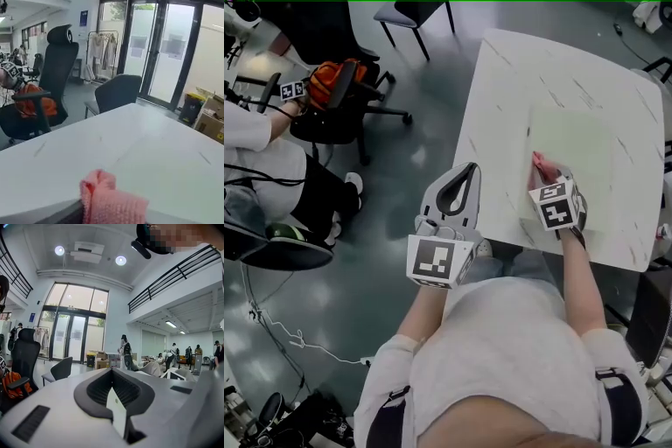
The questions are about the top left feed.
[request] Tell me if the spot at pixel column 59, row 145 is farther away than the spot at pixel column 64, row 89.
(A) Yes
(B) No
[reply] (B)
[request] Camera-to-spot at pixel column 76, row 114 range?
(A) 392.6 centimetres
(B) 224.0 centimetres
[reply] (B)
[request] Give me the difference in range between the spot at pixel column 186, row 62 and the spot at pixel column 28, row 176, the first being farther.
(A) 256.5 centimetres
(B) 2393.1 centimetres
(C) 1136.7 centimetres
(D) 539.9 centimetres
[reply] (A)
